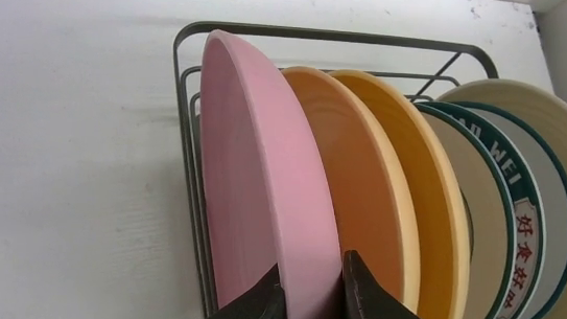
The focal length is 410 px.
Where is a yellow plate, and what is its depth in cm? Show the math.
Pixel: (430, 176)
Opposite edges: (376, 77), (462, 315)
Span in the image = √((462 - 376)² + (315 - 77)²) = 253 px
Actual span ≈ 12.2 cm
Distance = focal length × actual span / span in the image = 410 × 12.2 / 253 = 19.8 cm
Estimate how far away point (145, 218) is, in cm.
31.0
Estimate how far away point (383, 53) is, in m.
0.437
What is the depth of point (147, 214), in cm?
31.1
